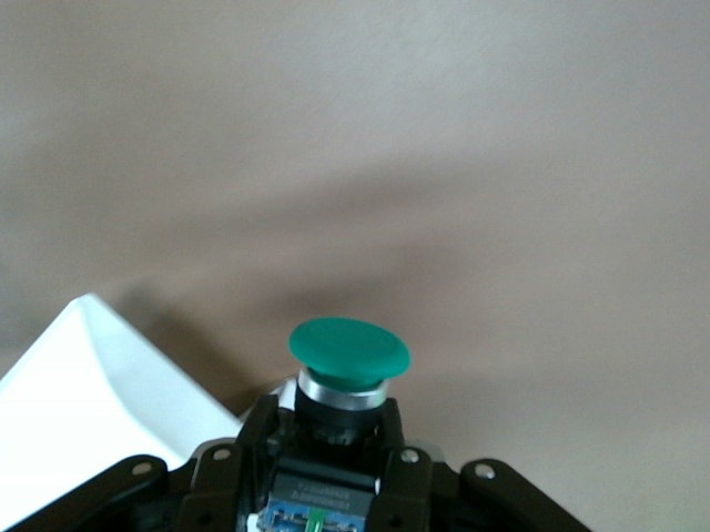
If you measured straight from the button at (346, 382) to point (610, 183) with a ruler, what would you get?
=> 284 mm.
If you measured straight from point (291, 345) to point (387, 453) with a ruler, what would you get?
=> 46 mm.
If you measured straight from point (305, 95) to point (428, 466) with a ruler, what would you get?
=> 274 mm.
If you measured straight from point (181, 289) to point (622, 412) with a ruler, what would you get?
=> 407 mm.
